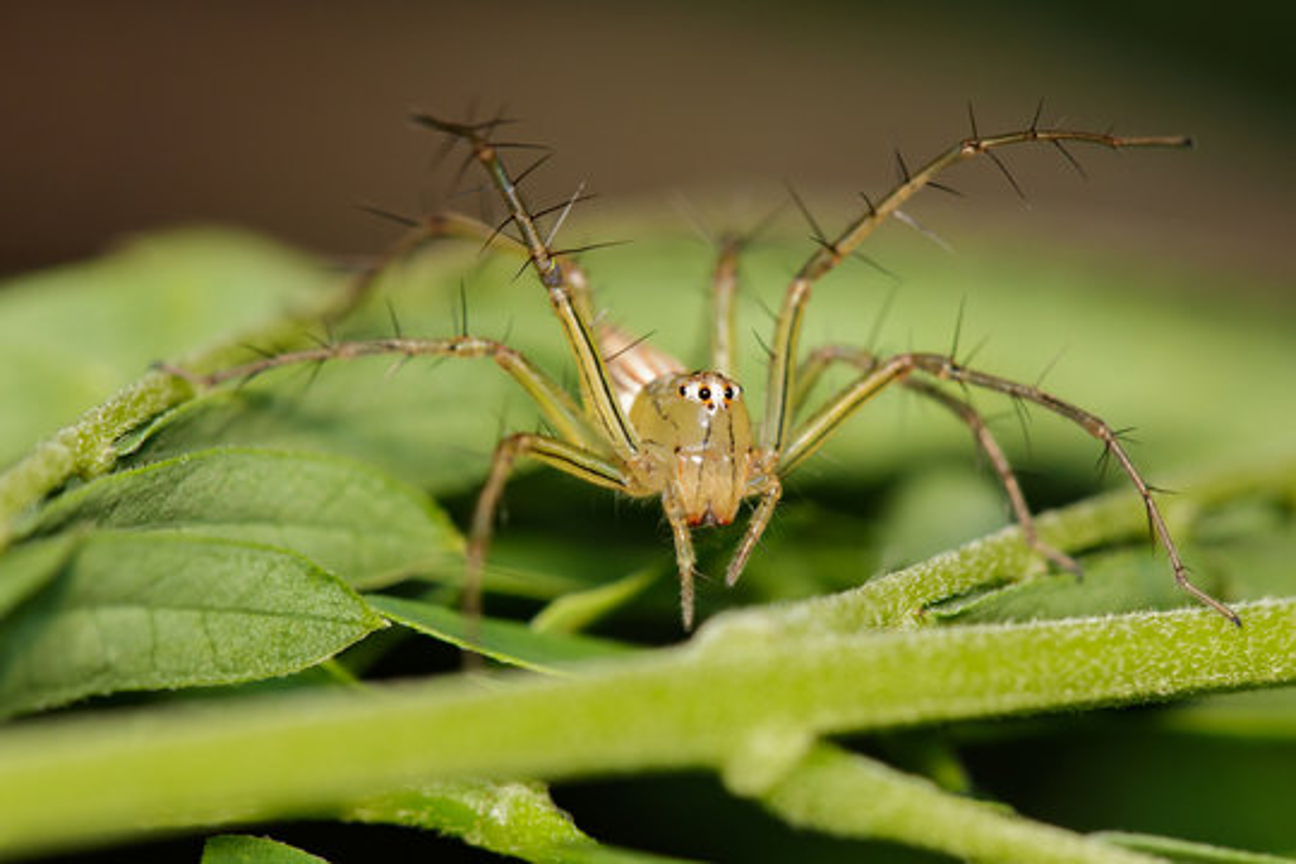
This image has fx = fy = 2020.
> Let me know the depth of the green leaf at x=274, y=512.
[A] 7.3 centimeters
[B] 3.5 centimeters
[B]
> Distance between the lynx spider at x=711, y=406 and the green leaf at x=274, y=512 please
1.1 centimeters
